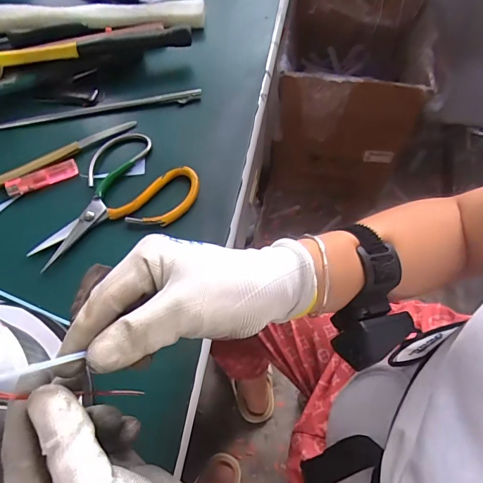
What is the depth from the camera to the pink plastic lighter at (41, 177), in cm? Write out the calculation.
Edge pixels: (5, 191), (77, 166)
Actual size across the view ≈ 8.4 cm
Size in the image = √((77 − 5)² + (191 − 166)²) = 76 px
Focal length ≈ 400 px
Depth = focal length × actual size ÷ size in the image = 400 × 8.4 ÷ 76 = 44.2 cm
